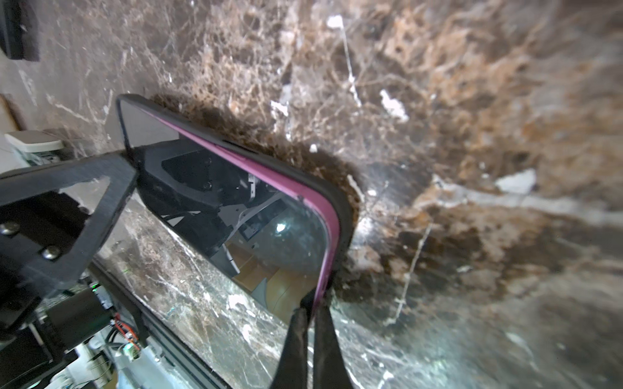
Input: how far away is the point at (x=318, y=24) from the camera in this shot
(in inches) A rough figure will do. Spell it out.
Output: Three inches.
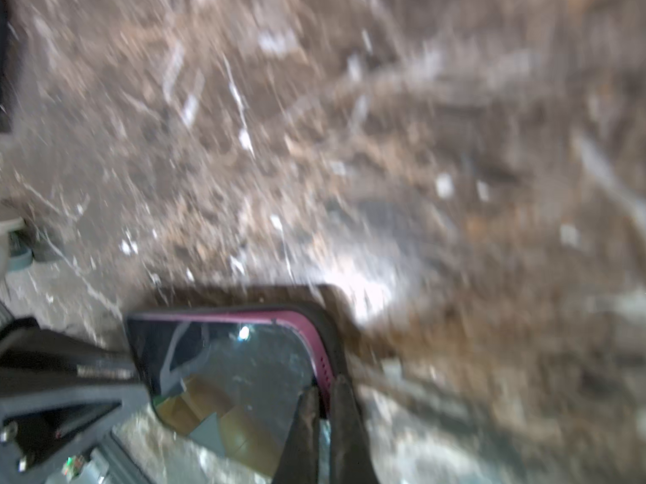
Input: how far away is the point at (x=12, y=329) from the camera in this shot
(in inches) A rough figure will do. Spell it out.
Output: Eight inches.
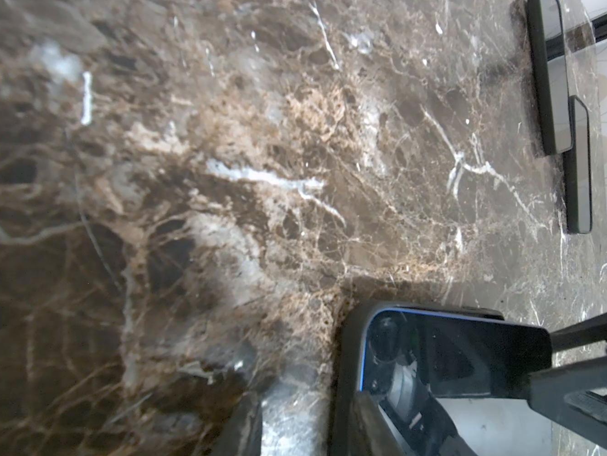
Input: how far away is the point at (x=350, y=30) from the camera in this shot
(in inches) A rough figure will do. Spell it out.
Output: Six inches.
